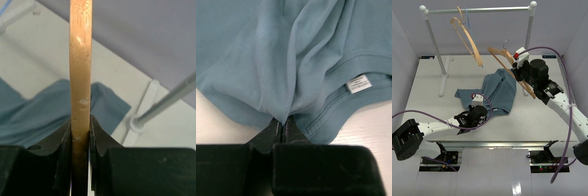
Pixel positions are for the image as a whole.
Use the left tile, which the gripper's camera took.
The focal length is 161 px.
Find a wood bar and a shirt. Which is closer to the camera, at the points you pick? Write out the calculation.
Wood bar: pixel (80, 61), depth: about 8.1 cm
Shirt: pixel (8, 118), depth: about 42.9 cm
Comparison: 8.1 < 42.9
Closer: wood bar
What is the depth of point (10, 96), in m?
0.460
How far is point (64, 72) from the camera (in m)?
0.531
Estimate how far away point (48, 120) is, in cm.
41.5
